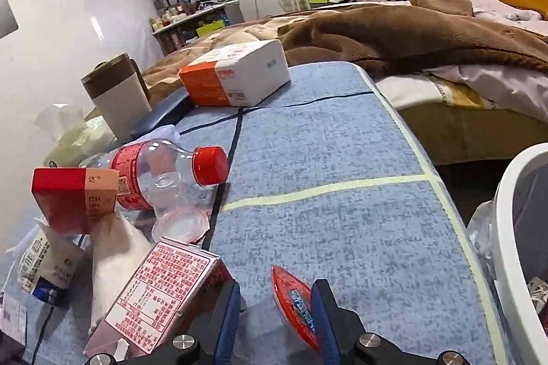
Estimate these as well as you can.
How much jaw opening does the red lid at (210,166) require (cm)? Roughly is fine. The red lid at (210,166): about 3 centimeters.
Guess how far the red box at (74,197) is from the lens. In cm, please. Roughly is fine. It's about 15 centimeters away.
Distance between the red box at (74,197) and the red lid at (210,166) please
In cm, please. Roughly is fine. Somewhere around 10 centimeters.
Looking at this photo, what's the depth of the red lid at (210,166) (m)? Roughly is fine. Somewhere near 0.20 meters.
